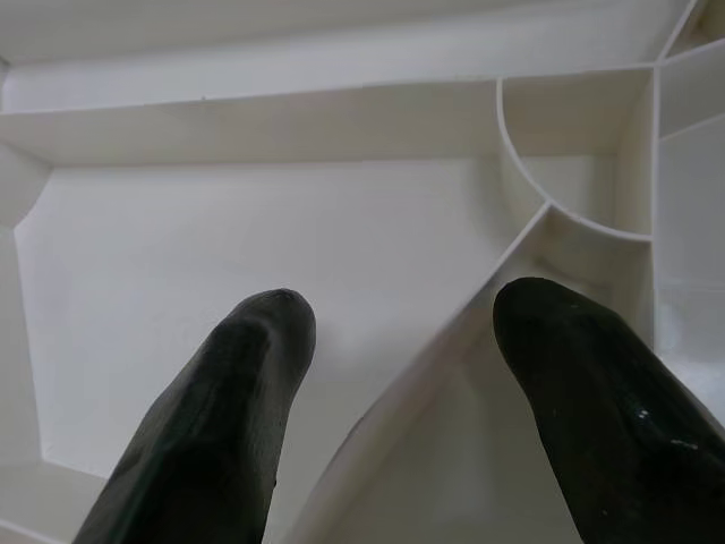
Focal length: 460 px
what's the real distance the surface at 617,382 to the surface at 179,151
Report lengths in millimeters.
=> 152 millimeters
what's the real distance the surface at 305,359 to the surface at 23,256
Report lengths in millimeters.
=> 161 millimeters
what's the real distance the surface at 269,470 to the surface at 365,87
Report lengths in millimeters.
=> 90 millimeters
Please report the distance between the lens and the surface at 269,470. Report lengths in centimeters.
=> It's about 7.2 centimeters away.
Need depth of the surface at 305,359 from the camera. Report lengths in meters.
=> The depth is 0.097 meters.
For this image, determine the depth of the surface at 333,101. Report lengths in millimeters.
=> The depth is 123 millimeters.
